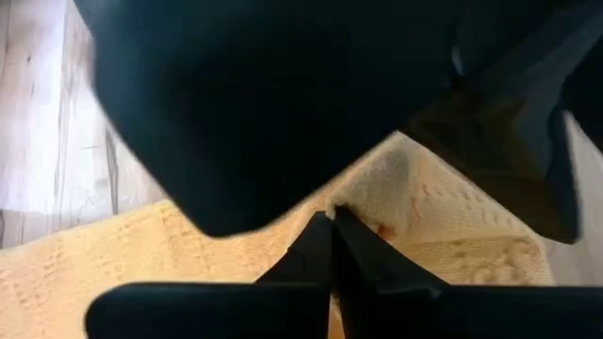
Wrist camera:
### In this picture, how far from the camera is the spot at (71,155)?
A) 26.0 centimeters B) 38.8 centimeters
A) 26.0 centimeters

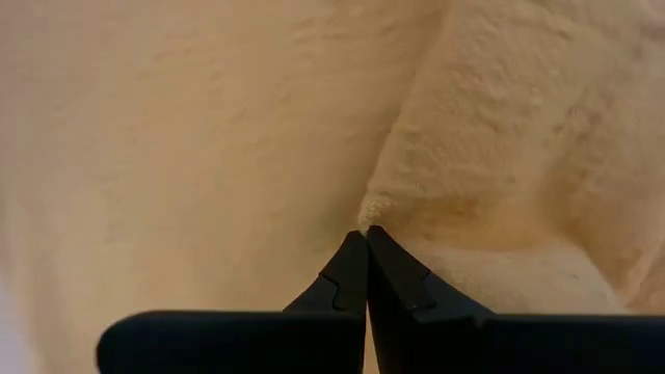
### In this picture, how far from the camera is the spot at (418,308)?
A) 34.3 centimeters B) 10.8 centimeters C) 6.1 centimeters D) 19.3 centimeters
C) 6.1 centimeters

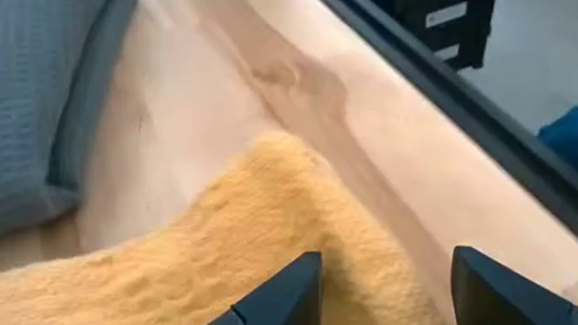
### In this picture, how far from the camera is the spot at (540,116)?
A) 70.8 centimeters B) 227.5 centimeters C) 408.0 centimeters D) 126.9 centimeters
D) 126.9 centimeters

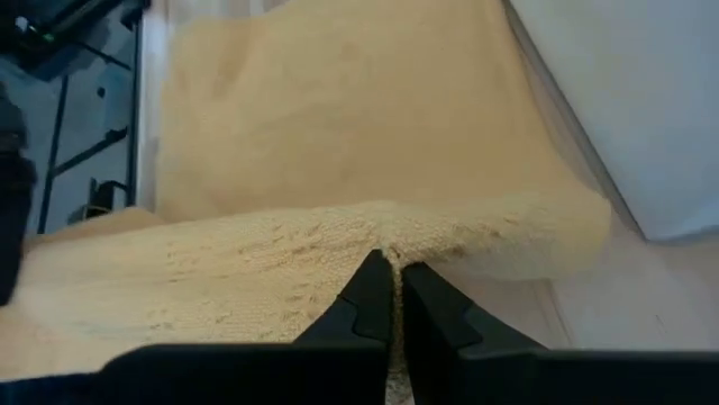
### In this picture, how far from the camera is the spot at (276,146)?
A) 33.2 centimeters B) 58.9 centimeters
A) 33.2 centimeters

